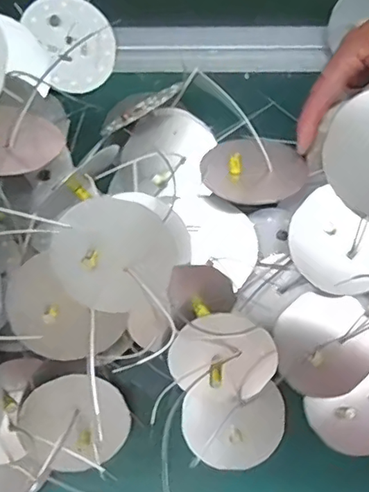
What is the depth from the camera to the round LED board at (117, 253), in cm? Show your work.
Edges: (49, 254), (178, 254)
True size across the line of sight ≈ 8.1 cm
Apparent size = 178 - 49 = 129 px
Focal length ≈ 510 px
Depth = focal length × true size / apparent size = 510 × 8.1 / 129 = 32.0 cm
